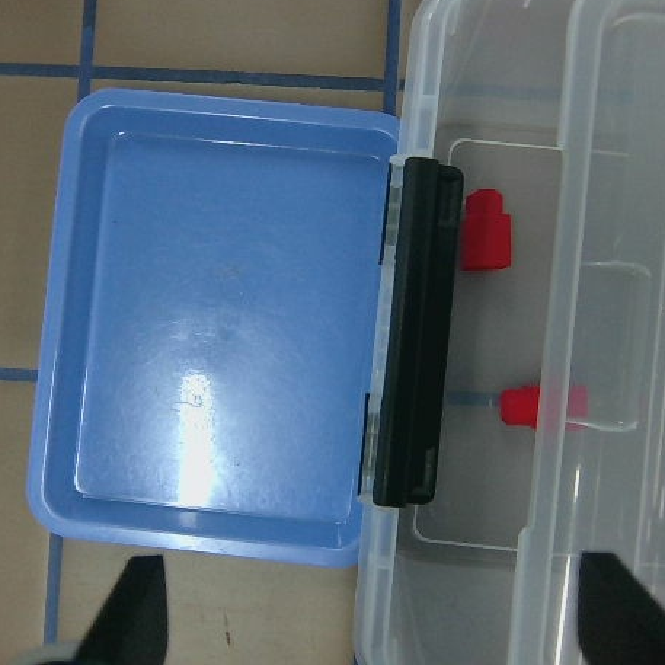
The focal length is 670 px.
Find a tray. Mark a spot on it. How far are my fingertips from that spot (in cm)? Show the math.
Where the fingertips would meet: at (375, 560), depth ≈ 16.0 cm
Tray: at (220, 344), depth ≈ 52.2 cm
Ahead = object depth − fingertip depth = 52.2 − 16.0 = 36.2 cm
Right of the fingertips ≈ -9.4 cm
Down from the fingertips ≈ -3.6 cm
Distance = √(ahead² + right² + down²) = √(36.2² + (-9.4)² + (-3.6)²) = 37.6 cm
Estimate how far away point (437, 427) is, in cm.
35.4
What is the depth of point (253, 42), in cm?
53.1
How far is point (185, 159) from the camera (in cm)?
52.6
